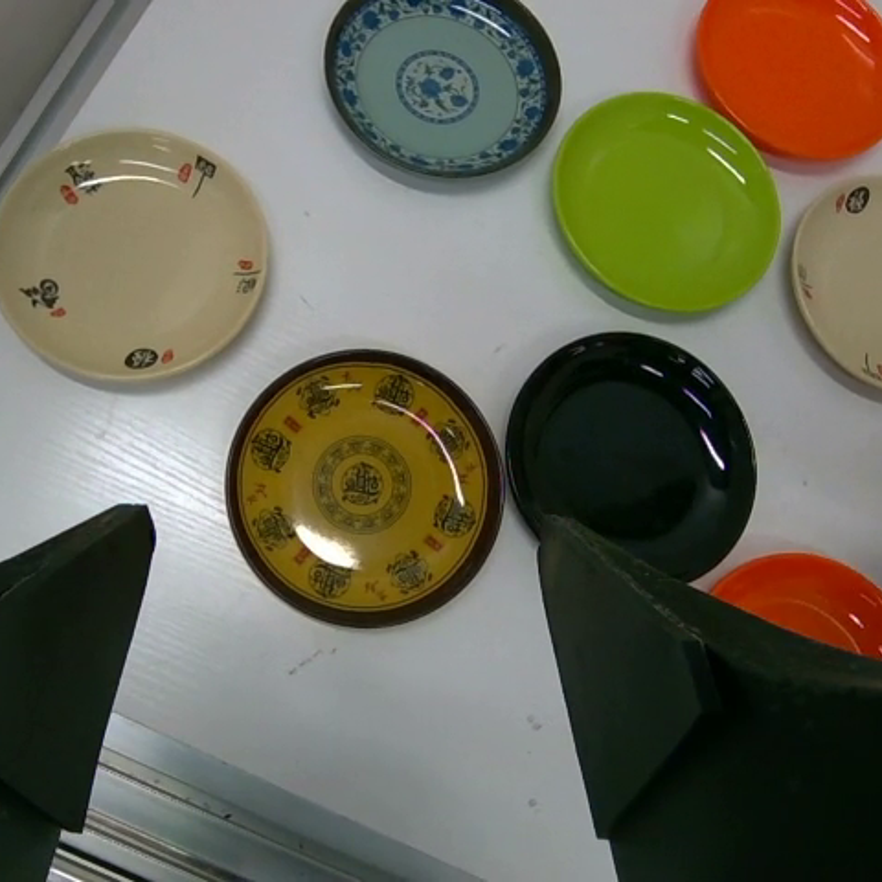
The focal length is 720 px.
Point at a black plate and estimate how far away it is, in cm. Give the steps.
Pixel: (629, 436)
Opposite edges: (512, 410), (755, 485)
Size in pixels = √((755 - 512)² + (485 - 410)²) = 254 px
Actual size ≈ 14.8 cm
Depth = focal length · actual size / size in pixels = 720 · 14.8 / 254 = 42.0 cm
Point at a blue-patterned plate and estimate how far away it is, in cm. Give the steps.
Pixel: (445, 83)
Opposite edges: (329, 89), (561, 89)
Size in pixels = 561 - 329 = 232 px
Actual size ≈ 14.8 cm
Depth = focal length · actual size / size in pixels = 720 · 14.8 / 232 = 45.9 cm
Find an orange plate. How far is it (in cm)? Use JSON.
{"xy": [803, 72], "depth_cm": 49.4}
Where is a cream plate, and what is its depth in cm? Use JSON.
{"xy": [131, 237], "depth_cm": 41.3}
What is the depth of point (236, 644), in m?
0.38
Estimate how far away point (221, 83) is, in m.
0.45
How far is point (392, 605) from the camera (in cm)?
38.3
